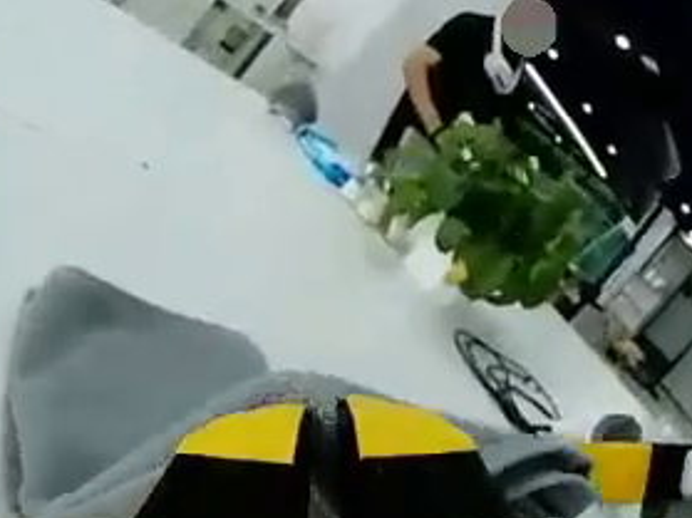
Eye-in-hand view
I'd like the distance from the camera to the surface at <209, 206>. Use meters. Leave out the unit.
0.563
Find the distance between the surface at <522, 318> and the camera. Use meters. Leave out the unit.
1.248
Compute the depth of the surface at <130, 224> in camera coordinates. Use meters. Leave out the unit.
0.429
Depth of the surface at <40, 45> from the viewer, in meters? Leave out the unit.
0.533
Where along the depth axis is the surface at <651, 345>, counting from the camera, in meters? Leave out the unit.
5.334
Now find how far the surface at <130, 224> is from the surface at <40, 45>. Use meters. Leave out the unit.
0.315
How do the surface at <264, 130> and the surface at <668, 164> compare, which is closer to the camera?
surface at <264, 130>
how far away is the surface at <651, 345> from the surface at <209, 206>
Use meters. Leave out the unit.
6.133
